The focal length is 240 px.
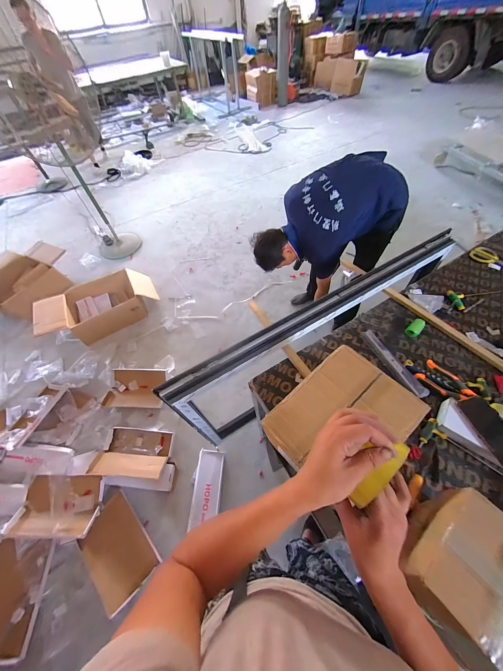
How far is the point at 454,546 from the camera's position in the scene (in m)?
0.378

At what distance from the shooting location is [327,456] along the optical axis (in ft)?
0.912

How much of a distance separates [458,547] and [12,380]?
2.582 meters

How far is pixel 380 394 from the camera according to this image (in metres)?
0.523

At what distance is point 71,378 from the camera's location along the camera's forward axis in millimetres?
1710

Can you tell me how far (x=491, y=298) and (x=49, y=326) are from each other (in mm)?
2588

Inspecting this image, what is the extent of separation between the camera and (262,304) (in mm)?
2172

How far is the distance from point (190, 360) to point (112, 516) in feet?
3.238

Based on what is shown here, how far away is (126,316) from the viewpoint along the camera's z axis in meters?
1.960

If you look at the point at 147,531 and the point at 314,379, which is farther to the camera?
the point at 147,531

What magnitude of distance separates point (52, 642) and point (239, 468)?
3.497 ft

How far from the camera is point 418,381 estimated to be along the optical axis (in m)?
0.707

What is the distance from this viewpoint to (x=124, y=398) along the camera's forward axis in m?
1.627

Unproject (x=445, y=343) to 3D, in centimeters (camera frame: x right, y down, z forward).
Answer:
(65.5, 2.6, 79.6)

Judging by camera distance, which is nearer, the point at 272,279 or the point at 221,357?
the point at 221,357

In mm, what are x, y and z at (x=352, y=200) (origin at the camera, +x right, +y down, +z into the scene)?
(499, -669, 1162)

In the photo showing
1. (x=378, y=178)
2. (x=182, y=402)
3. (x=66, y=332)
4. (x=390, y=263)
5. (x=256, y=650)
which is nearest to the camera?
(x=256, y=650)

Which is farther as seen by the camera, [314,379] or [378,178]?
[378,178]

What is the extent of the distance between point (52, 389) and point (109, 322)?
60.6 cm

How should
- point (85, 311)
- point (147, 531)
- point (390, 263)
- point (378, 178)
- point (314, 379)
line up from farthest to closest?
point (85, 311)
point (147, 531)
point (378, 178)
point (390, 263)
point (314, 379)

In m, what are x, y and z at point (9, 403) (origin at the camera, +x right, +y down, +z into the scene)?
(-1.673, 0.469, 1.624)

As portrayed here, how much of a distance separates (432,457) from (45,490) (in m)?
1.796

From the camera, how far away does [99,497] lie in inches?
49.85
